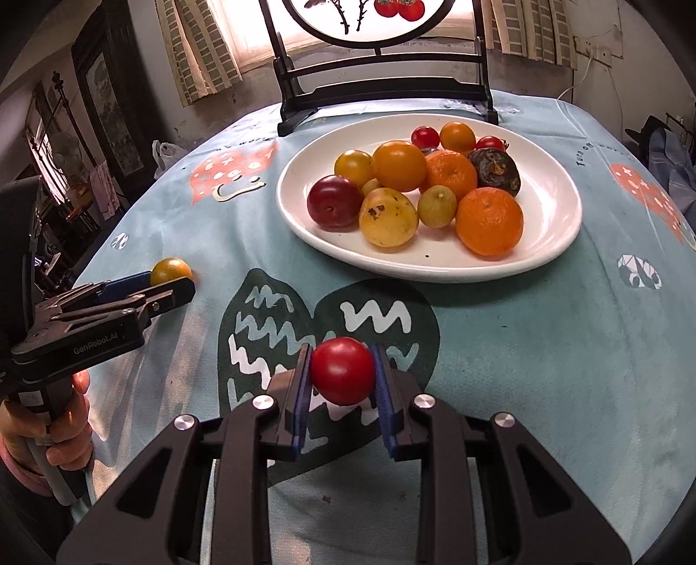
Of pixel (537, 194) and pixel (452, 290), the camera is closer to pixel (452, 290).
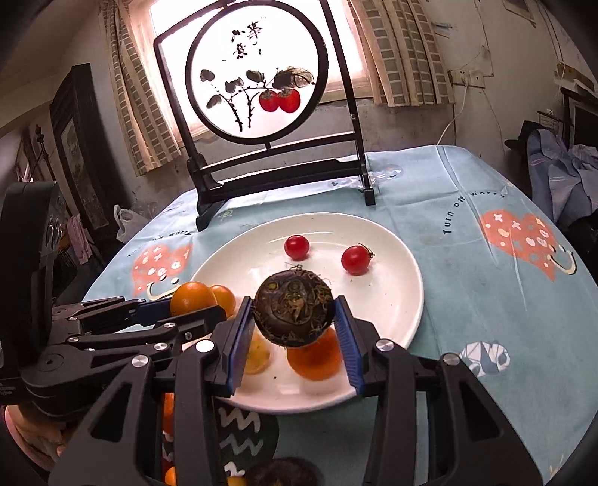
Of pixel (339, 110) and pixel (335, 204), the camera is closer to pixel (335, 204).
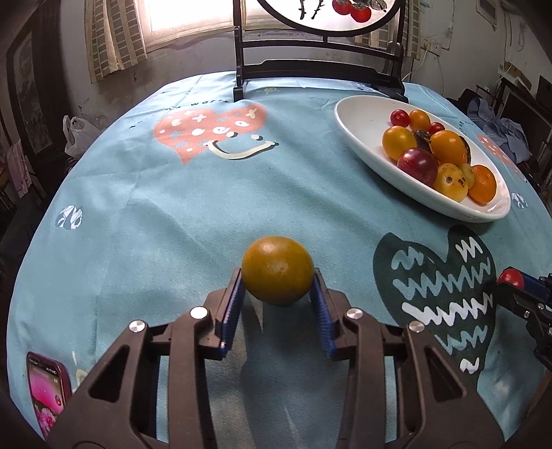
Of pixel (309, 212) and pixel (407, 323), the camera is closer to pixel (407, 323).
